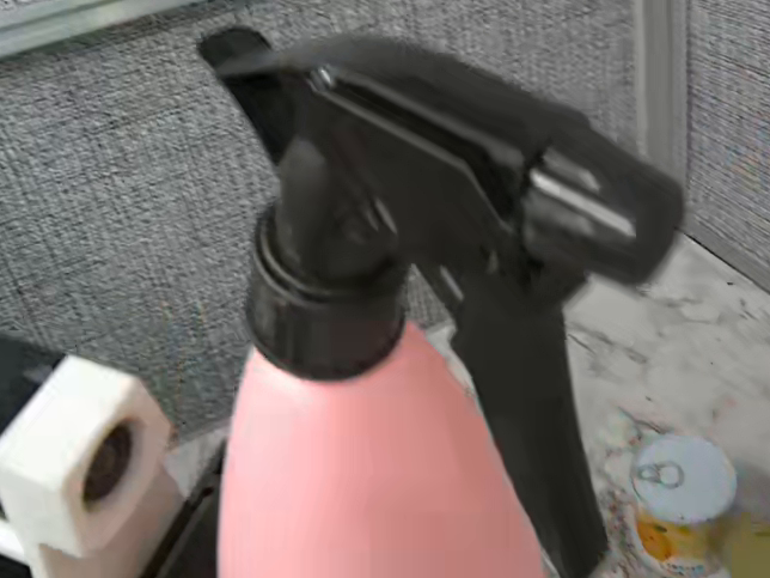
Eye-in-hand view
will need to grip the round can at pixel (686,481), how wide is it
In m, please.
About 0.064 metres across.
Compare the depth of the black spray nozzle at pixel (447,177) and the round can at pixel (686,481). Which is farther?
Farther: the round can
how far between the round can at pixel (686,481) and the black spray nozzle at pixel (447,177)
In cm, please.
Just about 52.8 centimetres.
